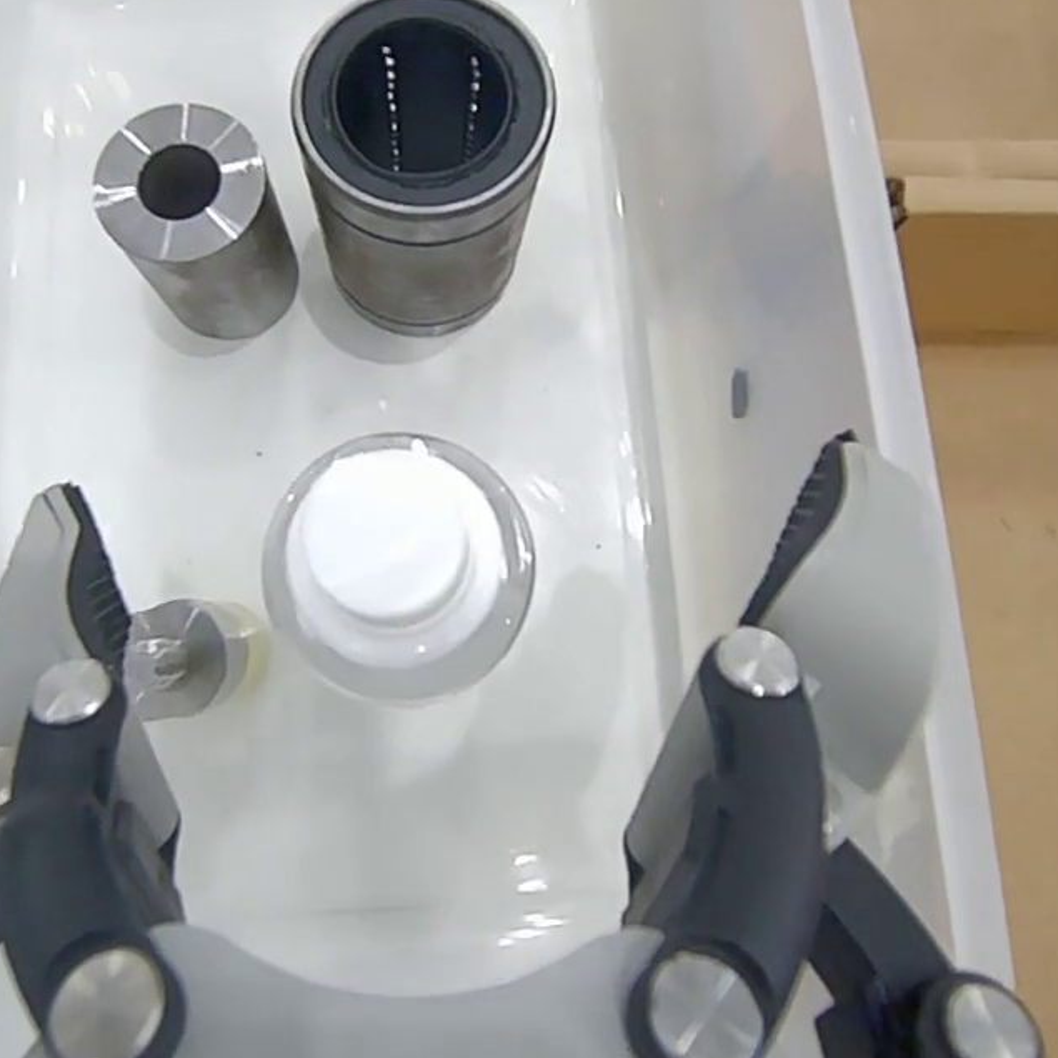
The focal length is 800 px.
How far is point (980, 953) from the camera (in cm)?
10.2
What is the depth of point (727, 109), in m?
0.159
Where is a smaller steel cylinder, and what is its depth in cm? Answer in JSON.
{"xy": [184, 202], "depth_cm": 17.8}
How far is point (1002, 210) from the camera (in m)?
0.150
